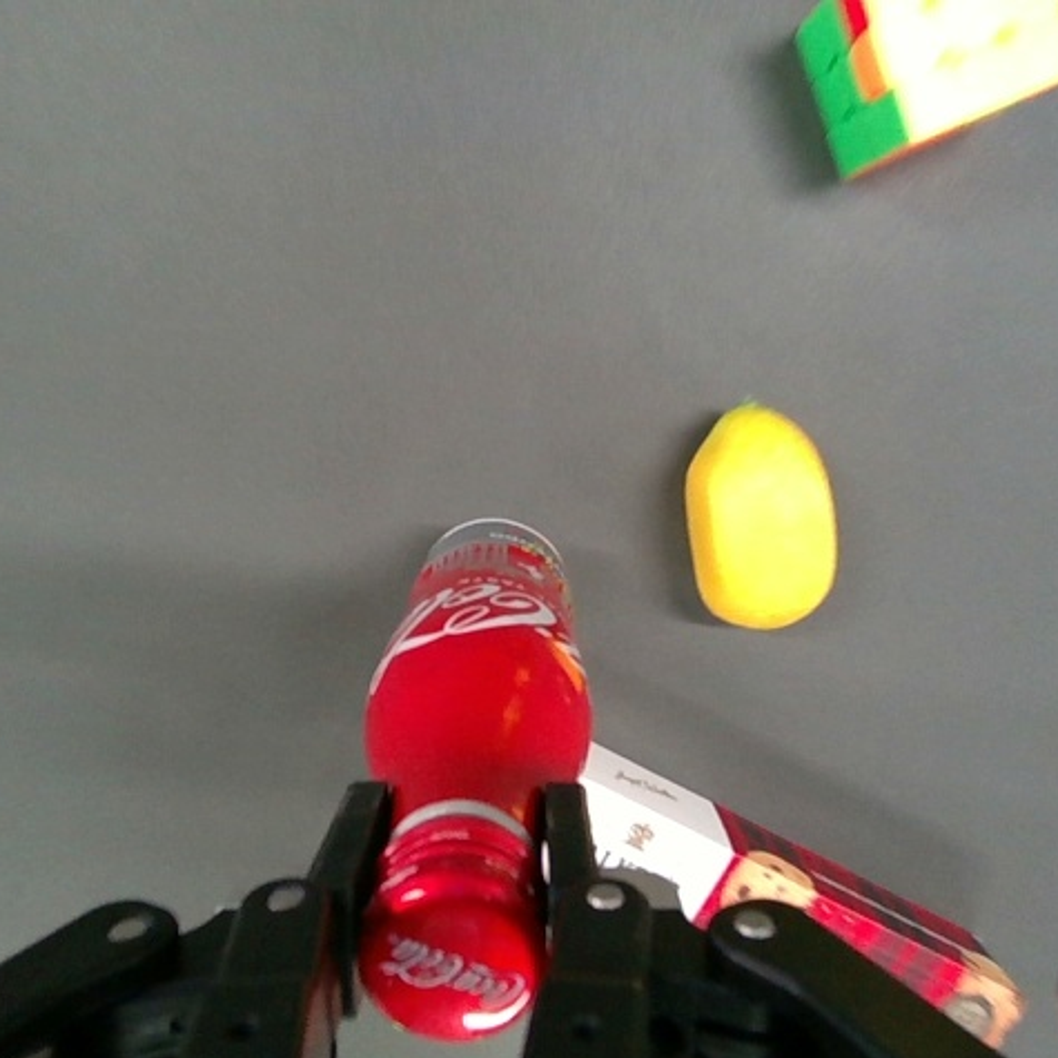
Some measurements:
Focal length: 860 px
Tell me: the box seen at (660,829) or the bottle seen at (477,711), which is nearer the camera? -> That would be the bottle.
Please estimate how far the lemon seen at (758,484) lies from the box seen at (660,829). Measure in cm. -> About 14.0 centimeters apart.
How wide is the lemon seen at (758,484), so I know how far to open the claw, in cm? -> 5.0 centimeters wide.
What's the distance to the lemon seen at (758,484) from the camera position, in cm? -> Somewhere near 29.9 centimeters.
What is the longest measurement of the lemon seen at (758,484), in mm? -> Somewhere around 83 millimeters.
